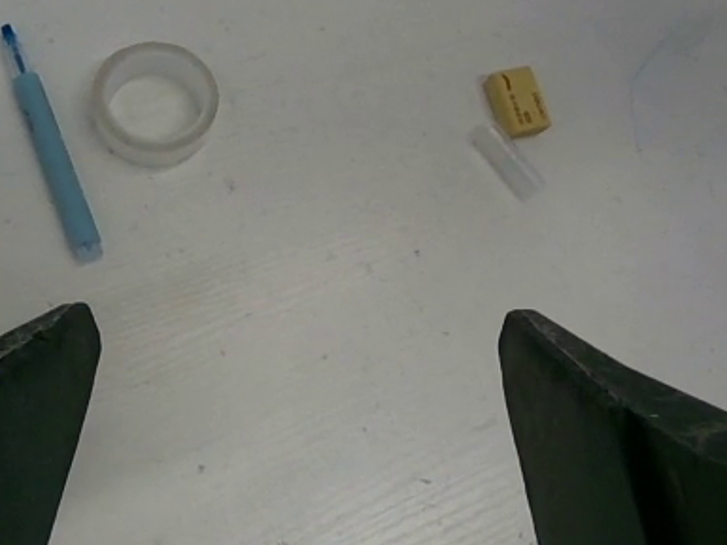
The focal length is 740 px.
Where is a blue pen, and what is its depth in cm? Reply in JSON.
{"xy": [74, 210], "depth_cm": 29.4}
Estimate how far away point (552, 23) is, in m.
0.393
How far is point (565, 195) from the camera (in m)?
0.368
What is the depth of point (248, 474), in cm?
29.4
